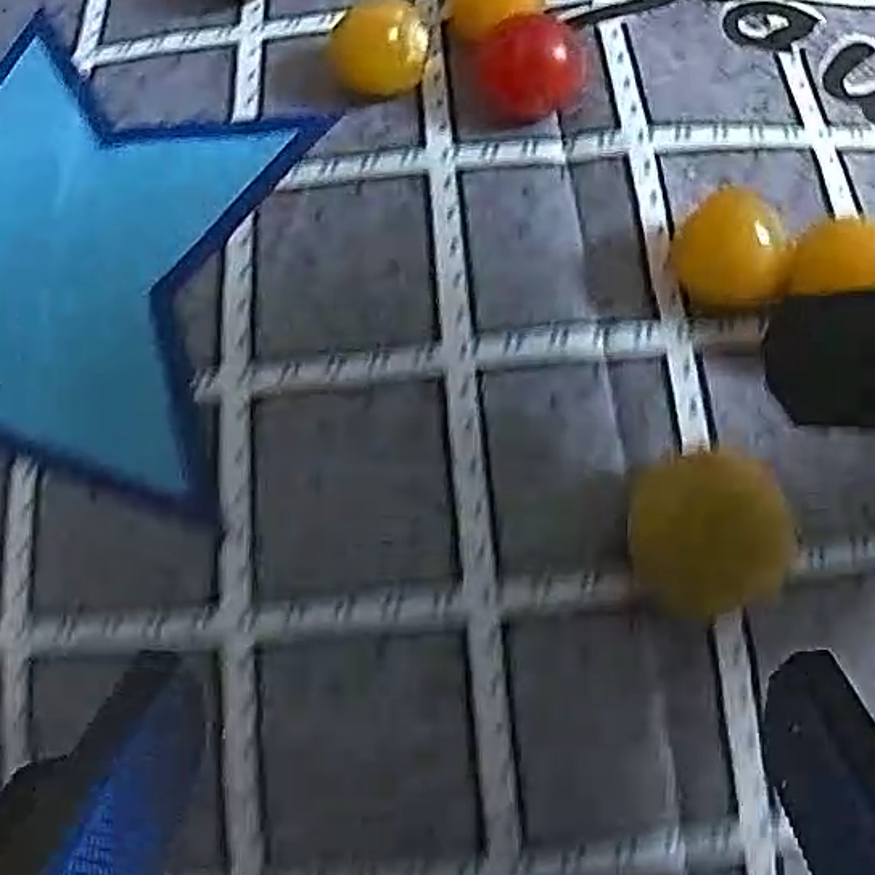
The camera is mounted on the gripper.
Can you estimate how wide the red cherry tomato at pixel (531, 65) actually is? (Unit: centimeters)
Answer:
2.1 centimeters.
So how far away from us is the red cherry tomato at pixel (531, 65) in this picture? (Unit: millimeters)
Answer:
182 millimeters.
